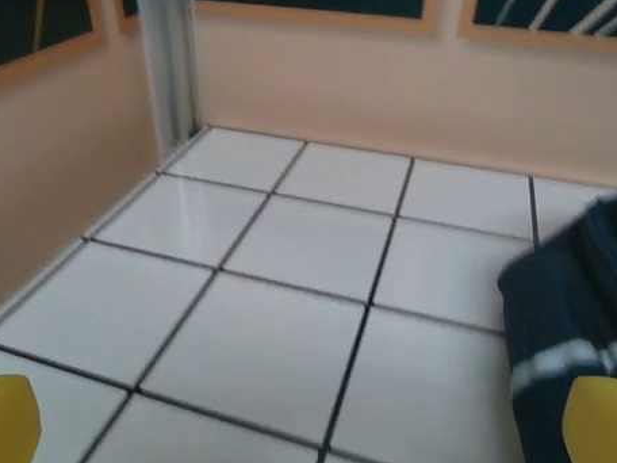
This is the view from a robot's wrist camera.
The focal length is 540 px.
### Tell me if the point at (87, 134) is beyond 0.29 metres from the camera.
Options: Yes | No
Yes

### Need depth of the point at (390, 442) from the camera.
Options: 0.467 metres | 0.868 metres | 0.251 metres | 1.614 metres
0.251 metres

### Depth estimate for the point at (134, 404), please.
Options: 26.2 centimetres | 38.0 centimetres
26.2 centimetres

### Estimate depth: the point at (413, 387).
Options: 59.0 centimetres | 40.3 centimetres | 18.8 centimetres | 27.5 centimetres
27.5 centimetres

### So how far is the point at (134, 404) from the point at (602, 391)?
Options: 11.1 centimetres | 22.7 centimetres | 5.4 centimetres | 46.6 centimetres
22.7 centimetres

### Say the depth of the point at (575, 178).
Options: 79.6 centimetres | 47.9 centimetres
47.9 centimetres

